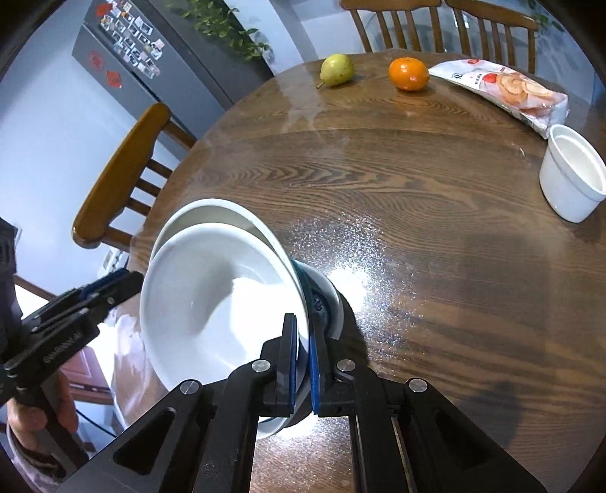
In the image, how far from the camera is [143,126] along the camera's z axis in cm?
43.1

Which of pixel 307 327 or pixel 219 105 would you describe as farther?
pixel 219 105

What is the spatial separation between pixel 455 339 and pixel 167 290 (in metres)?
0.200

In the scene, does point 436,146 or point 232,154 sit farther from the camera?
point 232,154

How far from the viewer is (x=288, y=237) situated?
0.225 m

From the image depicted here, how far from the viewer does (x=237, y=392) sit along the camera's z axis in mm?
64

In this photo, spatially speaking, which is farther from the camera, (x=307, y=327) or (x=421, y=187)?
(x=421, y=187)

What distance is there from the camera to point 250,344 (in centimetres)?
14.9

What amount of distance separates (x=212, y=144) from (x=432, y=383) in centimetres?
49.6

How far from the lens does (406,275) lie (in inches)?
6.51

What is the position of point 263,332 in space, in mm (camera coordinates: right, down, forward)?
(-25, 47, 145)

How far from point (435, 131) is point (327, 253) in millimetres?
194

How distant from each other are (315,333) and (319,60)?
2.013 feet

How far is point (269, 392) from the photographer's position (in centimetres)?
7.0

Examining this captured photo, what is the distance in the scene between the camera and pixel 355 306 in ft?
0.566

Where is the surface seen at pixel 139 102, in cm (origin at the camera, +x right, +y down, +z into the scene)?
(-102.9, -100.1, 96.5)

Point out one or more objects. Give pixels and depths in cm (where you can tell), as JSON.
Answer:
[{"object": "snack packet", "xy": [508, 91]}, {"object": "pear", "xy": [336, 70], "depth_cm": 28.5}, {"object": "white ramekin", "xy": [572, 178]}, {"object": "white bowls", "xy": [212, 288], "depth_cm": 15.1}, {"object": "blue-lined bowl", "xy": [322, 300], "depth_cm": 16.2}]

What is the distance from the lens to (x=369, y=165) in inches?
8.75
